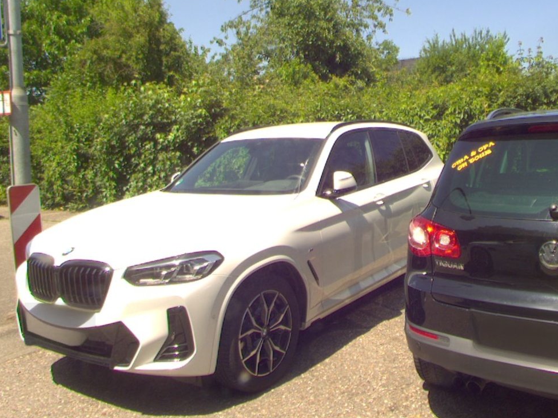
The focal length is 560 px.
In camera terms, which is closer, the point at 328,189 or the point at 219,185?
the point at 328,189

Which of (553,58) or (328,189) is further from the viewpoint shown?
(553,58)

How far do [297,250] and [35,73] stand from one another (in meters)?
23.9

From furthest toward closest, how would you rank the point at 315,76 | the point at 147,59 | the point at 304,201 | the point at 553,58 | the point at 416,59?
the point at 416,59 > the point at 147,59 > the point at 315,76 > the point at 553,58 > the point at 304,201

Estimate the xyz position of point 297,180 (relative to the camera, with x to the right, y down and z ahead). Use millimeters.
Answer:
(166, -234, 4683)

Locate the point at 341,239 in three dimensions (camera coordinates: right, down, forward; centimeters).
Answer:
(48, 22, 423)

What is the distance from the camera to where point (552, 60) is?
7.35 metres

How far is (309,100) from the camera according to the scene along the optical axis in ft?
32.9

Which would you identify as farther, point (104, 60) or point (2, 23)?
point (104, 60)

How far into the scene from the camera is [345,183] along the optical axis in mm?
4232

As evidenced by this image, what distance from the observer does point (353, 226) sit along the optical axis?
4.35 meters

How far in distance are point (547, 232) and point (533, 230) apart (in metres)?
0.08

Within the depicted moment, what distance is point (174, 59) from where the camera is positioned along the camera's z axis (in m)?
17.4

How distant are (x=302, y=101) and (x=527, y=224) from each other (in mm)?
8029

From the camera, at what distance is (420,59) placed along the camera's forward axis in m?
27.9

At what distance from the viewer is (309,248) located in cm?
392

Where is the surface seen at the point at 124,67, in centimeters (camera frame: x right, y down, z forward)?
(-449, -403, 1680)

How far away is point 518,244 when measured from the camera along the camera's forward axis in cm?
238

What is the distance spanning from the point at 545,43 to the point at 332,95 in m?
4.73

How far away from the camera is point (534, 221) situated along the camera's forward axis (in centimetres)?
235

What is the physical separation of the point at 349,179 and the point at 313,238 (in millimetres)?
579

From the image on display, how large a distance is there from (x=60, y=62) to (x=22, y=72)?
1647mm

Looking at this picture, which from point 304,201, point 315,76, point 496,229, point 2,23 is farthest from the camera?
point 315,76
